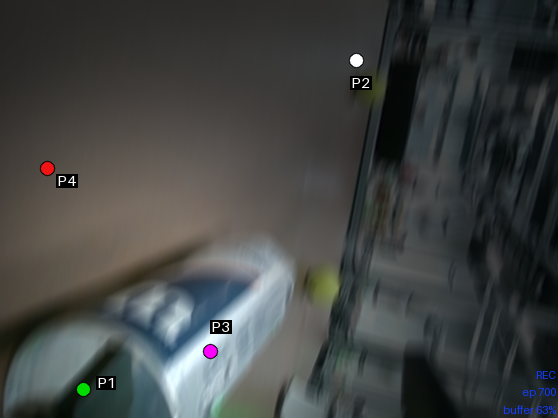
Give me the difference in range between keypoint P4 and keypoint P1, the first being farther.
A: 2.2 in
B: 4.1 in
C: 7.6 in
A
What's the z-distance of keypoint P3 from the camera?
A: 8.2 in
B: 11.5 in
A
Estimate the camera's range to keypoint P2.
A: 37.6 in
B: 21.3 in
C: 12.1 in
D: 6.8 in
A
